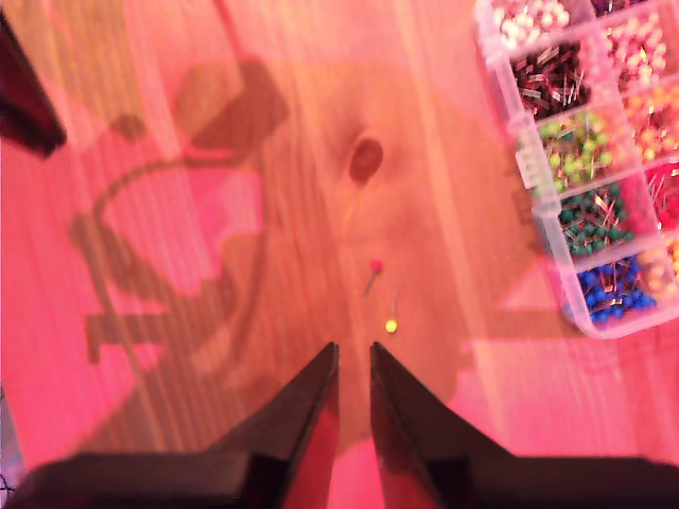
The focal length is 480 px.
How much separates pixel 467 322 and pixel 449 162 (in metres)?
0.060

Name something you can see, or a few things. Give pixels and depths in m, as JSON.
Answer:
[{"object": "red-headed pin", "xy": [376, 270], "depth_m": 0.177}]

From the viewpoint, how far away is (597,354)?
0.180 meters

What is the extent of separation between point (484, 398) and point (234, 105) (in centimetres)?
14.2

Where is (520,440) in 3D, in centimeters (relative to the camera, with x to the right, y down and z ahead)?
(6.5, 6.9, 18.1)

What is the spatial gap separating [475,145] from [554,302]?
0.065m

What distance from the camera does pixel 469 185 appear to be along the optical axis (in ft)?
0.578

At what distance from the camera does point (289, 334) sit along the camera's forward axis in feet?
0.585

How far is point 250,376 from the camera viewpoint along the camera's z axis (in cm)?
17.9

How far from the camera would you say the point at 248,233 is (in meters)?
0.176

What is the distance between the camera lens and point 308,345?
0.179 metres

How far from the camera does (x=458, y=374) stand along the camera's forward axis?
180mm

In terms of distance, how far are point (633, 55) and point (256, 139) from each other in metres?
0.135

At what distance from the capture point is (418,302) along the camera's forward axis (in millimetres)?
178

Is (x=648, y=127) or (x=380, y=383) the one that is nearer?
(x=380, y=383)

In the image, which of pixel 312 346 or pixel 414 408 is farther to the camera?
pixel 312 346

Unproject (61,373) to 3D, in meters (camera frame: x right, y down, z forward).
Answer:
(-0.105, 0.043, 0.178)
